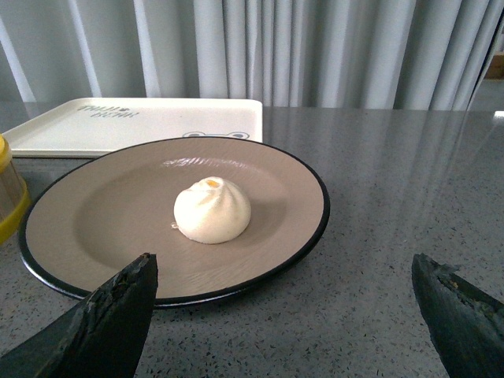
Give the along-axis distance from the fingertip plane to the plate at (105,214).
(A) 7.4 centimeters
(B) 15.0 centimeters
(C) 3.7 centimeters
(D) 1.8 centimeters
B

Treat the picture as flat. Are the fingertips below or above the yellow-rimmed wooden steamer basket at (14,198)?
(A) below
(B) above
A

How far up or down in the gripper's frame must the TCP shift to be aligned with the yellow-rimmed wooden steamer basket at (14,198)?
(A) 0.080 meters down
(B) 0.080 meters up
A

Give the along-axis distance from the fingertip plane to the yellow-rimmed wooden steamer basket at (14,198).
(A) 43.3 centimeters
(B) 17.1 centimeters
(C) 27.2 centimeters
B

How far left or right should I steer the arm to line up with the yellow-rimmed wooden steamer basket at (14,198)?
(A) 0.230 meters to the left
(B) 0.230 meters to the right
A

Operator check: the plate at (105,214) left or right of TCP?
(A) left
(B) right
A

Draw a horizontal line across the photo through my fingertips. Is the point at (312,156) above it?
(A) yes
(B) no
A

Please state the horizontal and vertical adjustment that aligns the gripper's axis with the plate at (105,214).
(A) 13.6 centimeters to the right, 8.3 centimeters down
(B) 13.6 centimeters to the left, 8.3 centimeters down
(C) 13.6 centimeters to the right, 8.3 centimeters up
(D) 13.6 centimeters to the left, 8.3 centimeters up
B

